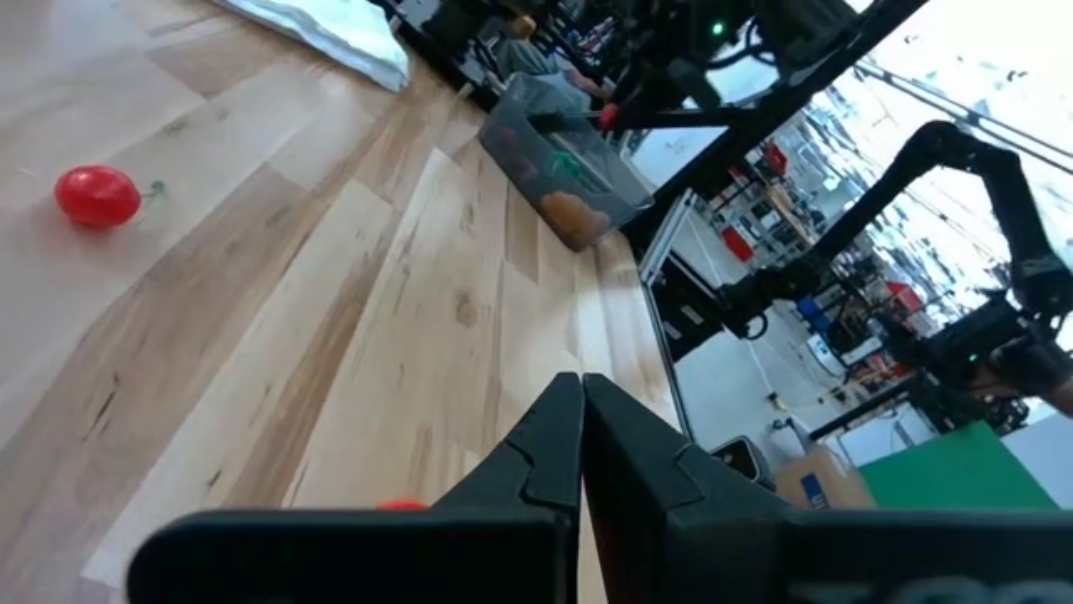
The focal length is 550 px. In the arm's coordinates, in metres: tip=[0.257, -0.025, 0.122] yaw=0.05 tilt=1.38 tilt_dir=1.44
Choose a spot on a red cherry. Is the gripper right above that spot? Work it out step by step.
Red cherry: at (98, 198)
Where the gripper would land: below the image
Offset right in the image ~ -0.129 m
Offset up in the image ~ 0.114 m
Image right, in the arm's axes = (cos(yaw), sin(yaw)) = (cos(0.05), sin(0.05)) = (0.999, 0.050)
Image up, in the arm's axes = (-sin(yaw), cos(yaw)) = (-0.050, 0.999)
Move = offset right * image right + offset up * image up = -0.129 * (0.999, 0.050) + 0.114 * (-0.050, 0.999) = (-0.135, 0.107) m
Target = tip + move = (0.257, -0.025) + (-0.135, 0.107) = (0.122, 0.082) m
Distance to move = sqrt((-0.135)**2 + 0.107**2) = 0.172 m
Lined up (within 0.02 m)? 0.172 >= 0.02, so no
